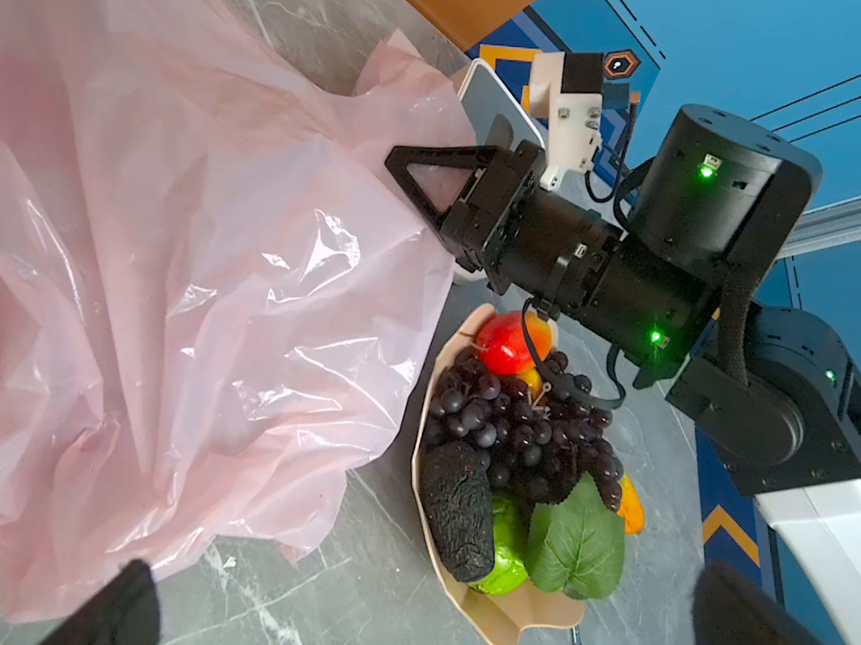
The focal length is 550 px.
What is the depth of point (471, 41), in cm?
64.9
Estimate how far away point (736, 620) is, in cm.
8.2
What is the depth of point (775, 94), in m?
0.68
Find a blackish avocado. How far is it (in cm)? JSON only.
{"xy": [457, 495], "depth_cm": 38.8}
